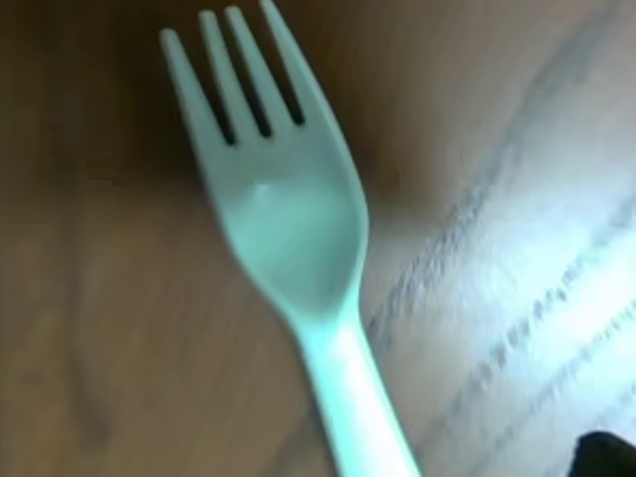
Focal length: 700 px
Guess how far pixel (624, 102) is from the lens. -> Roughly 12 cm.
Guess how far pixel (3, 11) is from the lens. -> Roughly 11 cm.
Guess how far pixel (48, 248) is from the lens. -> Roughly 13 cm.
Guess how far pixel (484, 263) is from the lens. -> Roughly 13 cm.
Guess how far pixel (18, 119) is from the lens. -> Roughly 12 cm.
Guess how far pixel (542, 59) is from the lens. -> Roughly 12 cm.
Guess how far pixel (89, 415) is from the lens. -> Roughly 15 cm.
